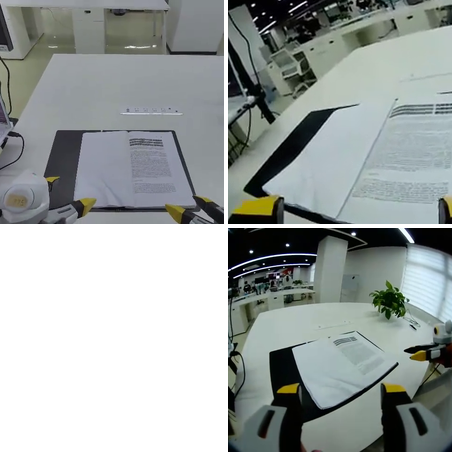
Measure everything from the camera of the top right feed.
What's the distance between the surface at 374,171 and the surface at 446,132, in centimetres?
About 13.1 centimeters.

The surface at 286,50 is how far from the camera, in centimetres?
Somewhere near 320.0 centimeters.

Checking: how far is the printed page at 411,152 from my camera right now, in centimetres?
Its depth is about 28.8 centimeters.

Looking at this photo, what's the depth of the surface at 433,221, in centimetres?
I'd say 17.9 centimeters.

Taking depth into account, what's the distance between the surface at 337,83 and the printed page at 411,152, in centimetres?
My estimate is 52.7 centimeters.

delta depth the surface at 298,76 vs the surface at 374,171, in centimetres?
319.5 centimeters behind.

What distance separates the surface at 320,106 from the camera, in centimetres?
It's 63.9 centimeters away.

